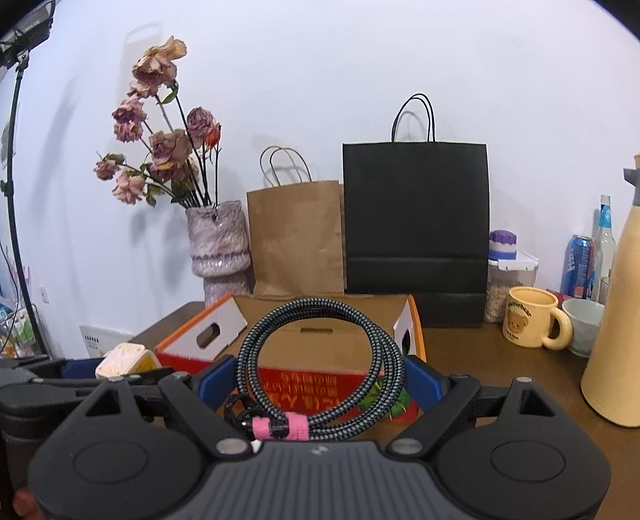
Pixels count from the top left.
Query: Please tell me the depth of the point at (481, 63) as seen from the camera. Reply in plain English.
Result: It's 42.0 cm away.
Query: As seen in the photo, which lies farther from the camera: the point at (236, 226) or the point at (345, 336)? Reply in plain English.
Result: The point at (236, 226) is more distant.
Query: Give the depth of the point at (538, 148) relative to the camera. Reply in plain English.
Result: Around 45.2 cm.
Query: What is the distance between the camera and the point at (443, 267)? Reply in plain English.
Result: Roughly 47.8 cm from the viewpoint.
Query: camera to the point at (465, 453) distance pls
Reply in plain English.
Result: 4.9 cm from the camera.
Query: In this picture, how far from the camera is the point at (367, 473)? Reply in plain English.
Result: About 4.7 cm from the camera.
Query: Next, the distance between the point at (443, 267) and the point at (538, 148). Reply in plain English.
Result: 36.4 cm
